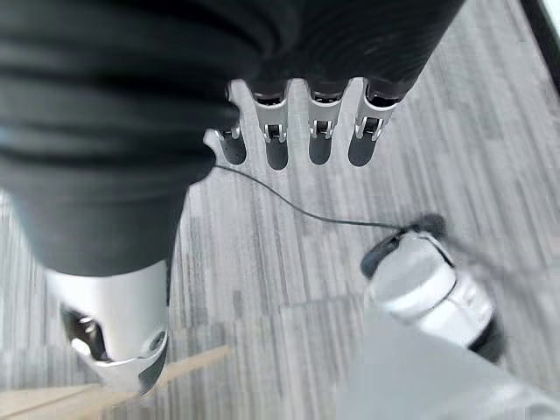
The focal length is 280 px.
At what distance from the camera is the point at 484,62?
60.9 centimetres

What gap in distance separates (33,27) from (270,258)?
616mm

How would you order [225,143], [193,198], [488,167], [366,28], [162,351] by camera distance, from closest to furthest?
[366,28], [162,351], [225,143], [488,167], [193,198]

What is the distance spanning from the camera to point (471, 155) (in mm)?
575

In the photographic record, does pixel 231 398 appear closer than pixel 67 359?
Yes

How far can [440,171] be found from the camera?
0.582m

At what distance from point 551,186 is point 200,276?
0.769 meters

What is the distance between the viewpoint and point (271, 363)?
1.980 ft

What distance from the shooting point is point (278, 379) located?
1.953 ft

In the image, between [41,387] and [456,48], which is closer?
[456,48]

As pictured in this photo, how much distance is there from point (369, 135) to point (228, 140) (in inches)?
3.21

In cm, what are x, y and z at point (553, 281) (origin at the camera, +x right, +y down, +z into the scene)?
(54.9, 10.8, 51.7)

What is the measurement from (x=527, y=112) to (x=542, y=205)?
20.0 centimetres

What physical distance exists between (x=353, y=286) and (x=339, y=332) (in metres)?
0.100

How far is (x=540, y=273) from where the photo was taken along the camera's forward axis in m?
0.523

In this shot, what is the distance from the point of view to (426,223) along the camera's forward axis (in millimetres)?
572

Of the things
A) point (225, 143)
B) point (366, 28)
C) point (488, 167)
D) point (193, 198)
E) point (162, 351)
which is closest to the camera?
point (366, 28)

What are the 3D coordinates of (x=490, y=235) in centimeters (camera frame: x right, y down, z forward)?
(44.5, 2.2, 54.5)

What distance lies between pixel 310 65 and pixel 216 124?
0.031 metres

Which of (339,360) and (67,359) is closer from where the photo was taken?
(339,360)

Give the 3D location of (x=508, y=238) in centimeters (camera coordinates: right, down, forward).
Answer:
(47.6, 2.7, 53.8)

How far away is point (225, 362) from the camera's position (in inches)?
24.82

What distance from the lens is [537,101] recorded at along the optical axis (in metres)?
0.569
